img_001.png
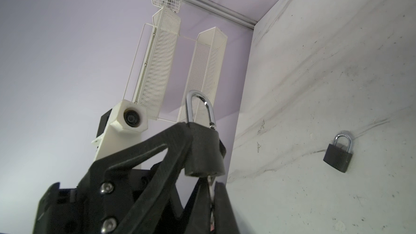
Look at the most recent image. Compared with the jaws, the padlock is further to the right in the image.
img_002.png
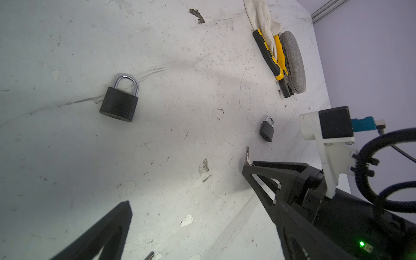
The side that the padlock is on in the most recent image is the left.
